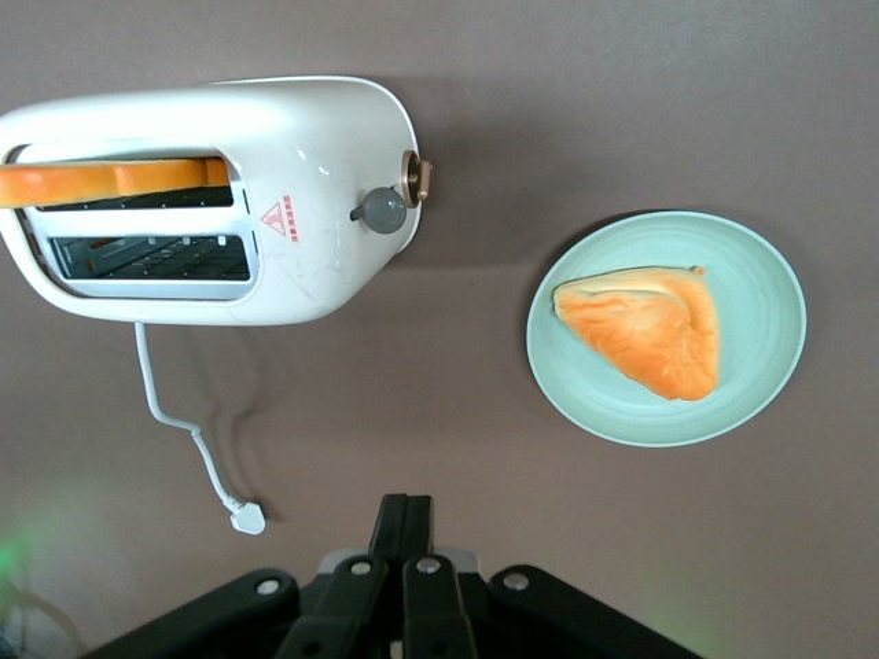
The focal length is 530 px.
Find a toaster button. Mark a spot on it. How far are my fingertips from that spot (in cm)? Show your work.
Where the fingertips would meet: at (411, 512), depth ≈ 15.5 cm
Toaster button: at (381, 210), depth ≈ 27.4 cm
Forward = object depth - fingertip depth = 27.4 - 15.5 = 11.9 cm
Right of the fingertips ≈ -2.3 cm
Down from the fingertips ≈ -11.6 cm
Straight-line distance = sqrt(forward^2 + right^2 + down^2) = sqrt(11.9^2 + (-2.3)^2 + (-11.6)^2) = 16.8 cm
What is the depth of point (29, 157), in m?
0.278
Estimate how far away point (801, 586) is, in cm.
50.1
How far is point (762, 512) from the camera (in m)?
0.475
